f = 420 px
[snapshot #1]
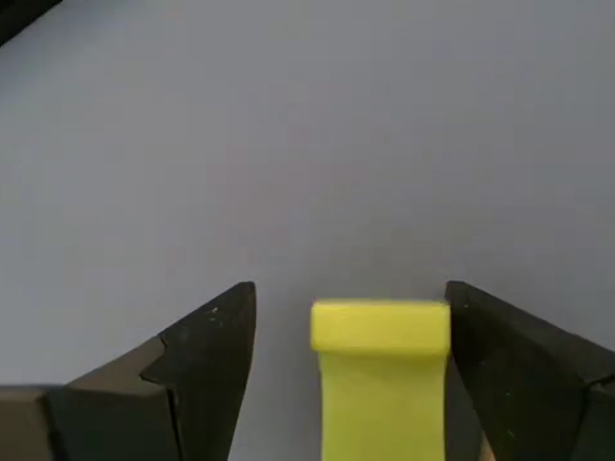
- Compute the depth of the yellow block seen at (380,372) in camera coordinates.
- 0.095 meters.
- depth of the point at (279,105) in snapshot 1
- 0.131 meters.
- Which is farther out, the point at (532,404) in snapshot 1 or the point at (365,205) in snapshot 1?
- The point at (365,205) in snapshot 1.
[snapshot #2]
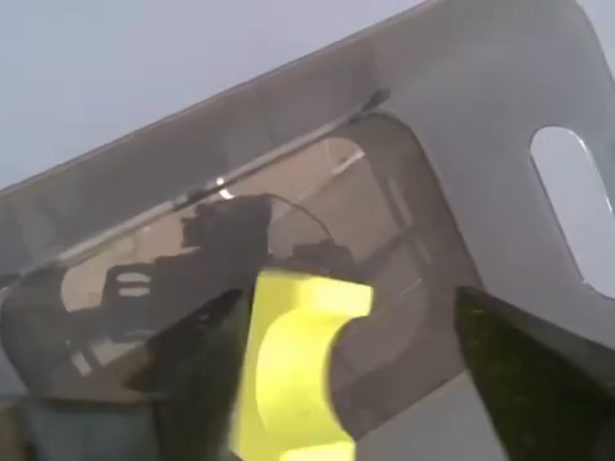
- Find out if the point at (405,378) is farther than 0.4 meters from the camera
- No.
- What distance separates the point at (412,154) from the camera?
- 0.178 meters.
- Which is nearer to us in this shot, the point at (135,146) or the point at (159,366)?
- The point at (159,366).
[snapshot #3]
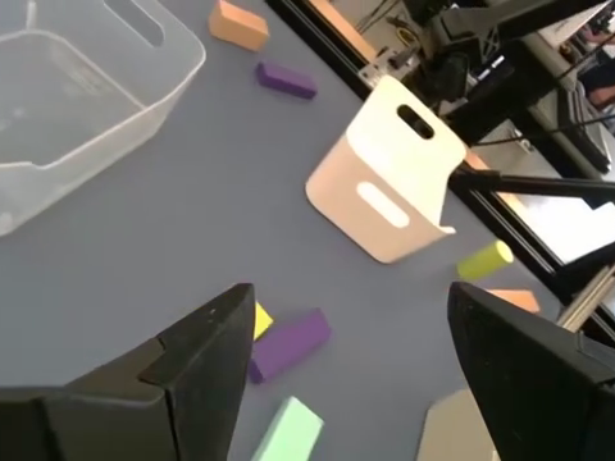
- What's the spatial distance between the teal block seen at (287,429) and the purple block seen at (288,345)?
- 0.060 meters.
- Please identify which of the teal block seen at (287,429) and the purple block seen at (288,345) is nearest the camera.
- The teal block.
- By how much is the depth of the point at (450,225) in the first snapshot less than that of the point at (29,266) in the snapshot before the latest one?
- 0.031 meters.
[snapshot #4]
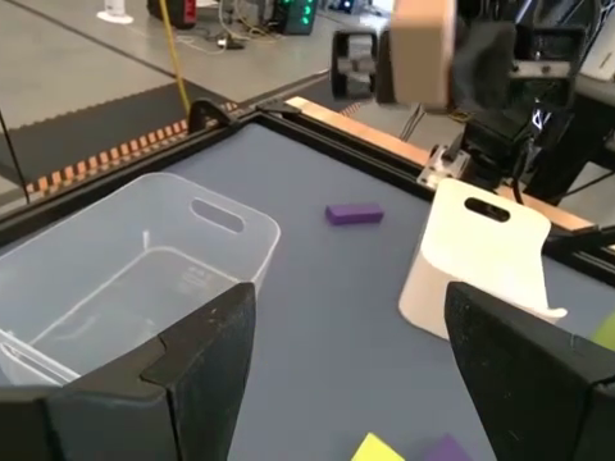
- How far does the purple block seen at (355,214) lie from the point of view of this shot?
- 0.525 meters.
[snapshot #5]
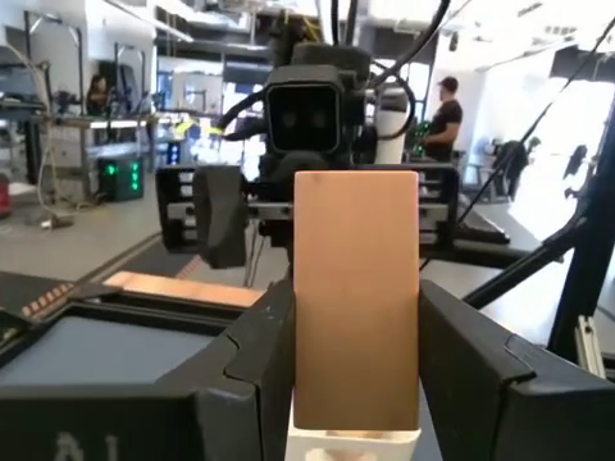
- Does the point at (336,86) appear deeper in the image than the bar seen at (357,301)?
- Yes.
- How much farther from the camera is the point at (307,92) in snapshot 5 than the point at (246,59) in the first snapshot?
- 0.111 meters.
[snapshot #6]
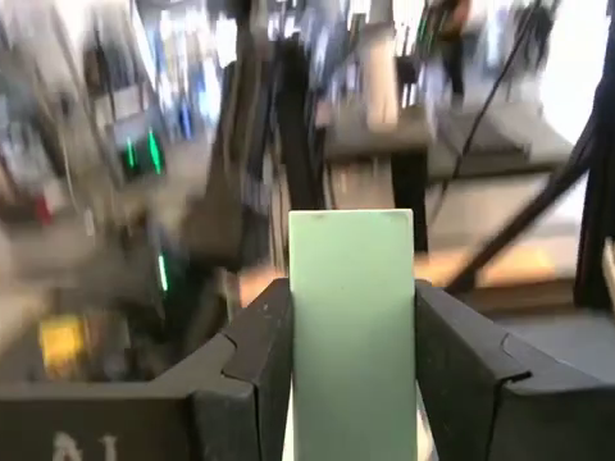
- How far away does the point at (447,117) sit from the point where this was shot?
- 1.224 meters.
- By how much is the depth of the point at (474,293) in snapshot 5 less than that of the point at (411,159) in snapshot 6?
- 0.436 meters.
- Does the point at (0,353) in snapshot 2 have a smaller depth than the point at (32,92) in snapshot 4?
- Yes.
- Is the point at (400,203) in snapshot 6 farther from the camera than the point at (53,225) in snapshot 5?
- No.
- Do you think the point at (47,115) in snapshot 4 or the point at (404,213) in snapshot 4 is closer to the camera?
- The point at (404,213) in snapshot 4.
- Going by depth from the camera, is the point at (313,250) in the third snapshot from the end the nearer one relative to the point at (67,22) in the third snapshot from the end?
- Yes.
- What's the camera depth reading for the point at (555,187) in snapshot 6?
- 0.491 meters.
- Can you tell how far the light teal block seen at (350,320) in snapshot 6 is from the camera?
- 0.091 meters.
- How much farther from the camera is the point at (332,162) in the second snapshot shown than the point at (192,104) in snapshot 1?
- 0.033 meters.
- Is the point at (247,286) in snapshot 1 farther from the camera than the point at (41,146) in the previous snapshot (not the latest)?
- No.
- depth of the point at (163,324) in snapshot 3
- 0.270 meters.
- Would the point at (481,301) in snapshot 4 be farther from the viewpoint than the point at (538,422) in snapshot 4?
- Yes.
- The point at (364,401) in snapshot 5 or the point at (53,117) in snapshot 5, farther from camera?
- The point at (53,117) in snapshot 5.
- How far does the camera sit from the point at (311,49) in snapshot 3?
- 0.589 meters.
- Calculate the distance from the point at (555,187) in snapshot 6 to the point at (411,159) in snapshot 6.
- 0.538 meters.
